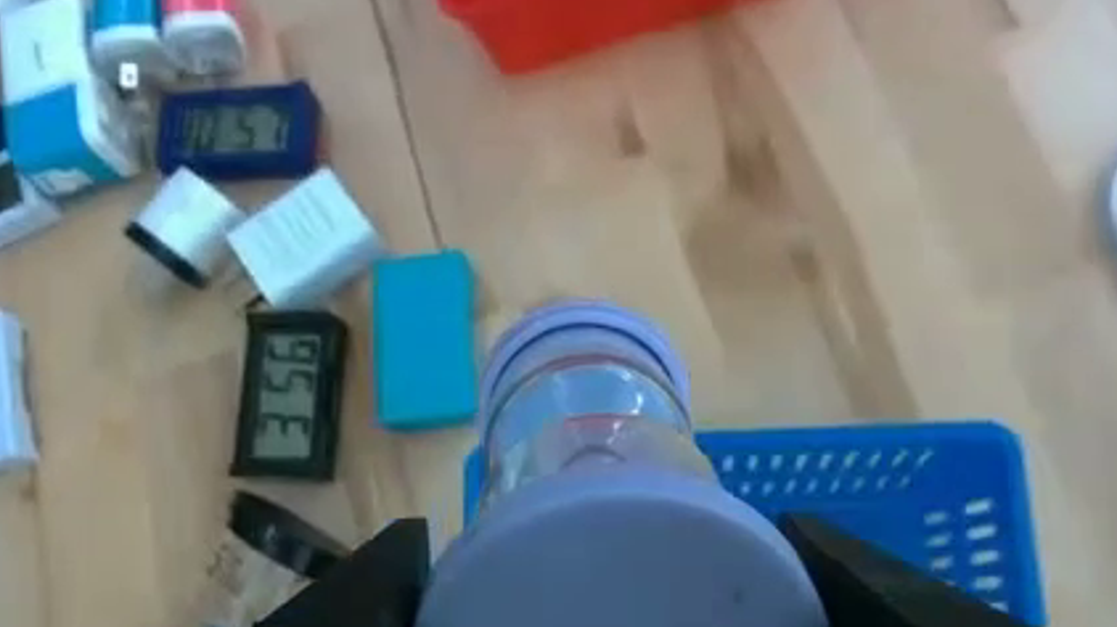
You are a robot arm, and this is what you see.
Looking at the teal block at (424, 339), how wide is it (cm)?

Best guess: 3.9 cm.

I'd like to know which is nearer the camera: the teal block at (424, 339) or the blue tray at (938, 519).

The blue tray is nearer.

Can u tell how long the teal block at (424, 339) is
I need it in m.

I'd guess 0.066 m.

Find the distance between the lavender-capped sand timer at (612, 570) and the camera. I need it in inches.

I'd say 3.4 in.

